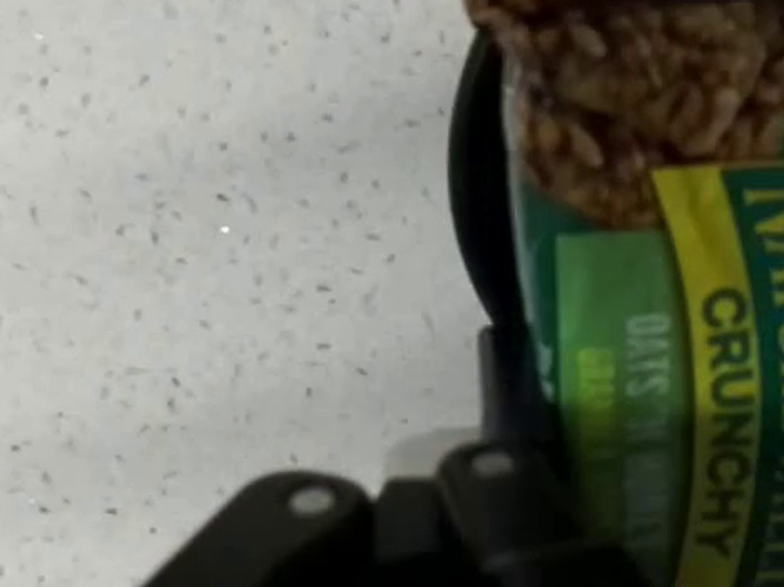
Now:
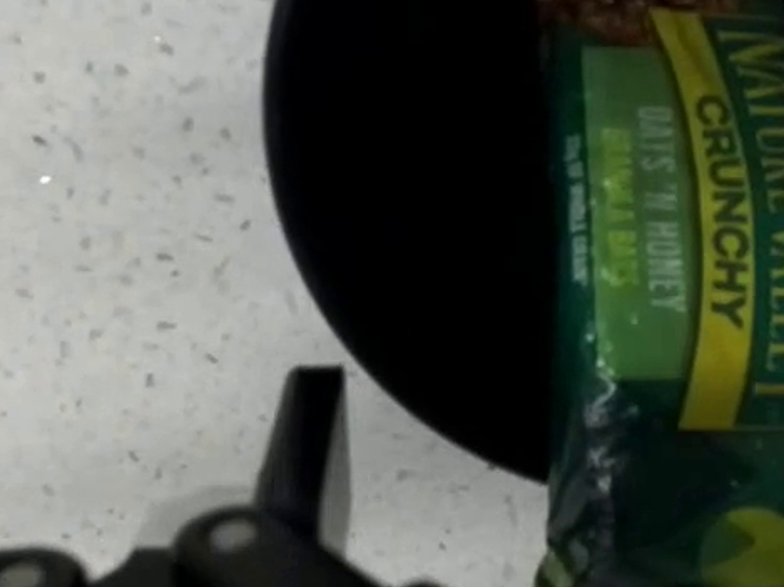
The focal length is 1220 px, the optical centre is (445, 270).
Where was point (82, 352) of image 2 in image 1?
[254, 373]
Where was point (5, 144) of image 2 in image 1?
[194, 202]
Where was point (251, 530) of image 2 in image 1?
[517, 461]
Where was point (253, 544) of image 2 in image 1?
[522, 469]
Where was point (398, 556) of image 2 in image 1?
hidden
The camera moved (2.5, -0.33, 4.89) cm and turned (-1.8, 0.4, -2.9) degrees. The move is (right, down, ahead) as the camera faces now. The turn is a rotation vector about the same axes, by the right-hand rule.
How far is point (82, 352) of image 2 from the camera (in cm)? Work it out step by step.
In image 1: (254, 373)
Lens distortion: small
Corrected for the turn = (254, 373) rotated by (1.8, -0.4, 2.9) degrees = (242, 325)
Shift in x = 242 - 82 = 160 px
Pixels from centre = 242 - 445 = -203 px
Depth = (focal length · move right - pixels from centre · move ahead) / shift = (1220 · 2.5 - (-203) · 4.89) / 160 = (3050 - (-992.67)) / 160 = 4042.67 / 160 = 25.3 cm
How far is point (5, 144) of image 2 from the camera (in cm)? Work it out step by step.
In image 1: (194, 202)
Lens distortion: small
Corrected for the turn = (194, 202) rotated by (1.8, -0.4, 2.9) degrees = (189, 150)
Shift in x = 189 - 5 = 184 px
Pixels from centre = 189 - 445 = -256 px
Depth = (focal length · move right - pixels from centre · move ahead) / shift = (1220 · 2.5 - (-256) · 4.89) / 184 = (3050 - (-1251.84)) / 184 = 4301.84 / 184 = 23.4 cm
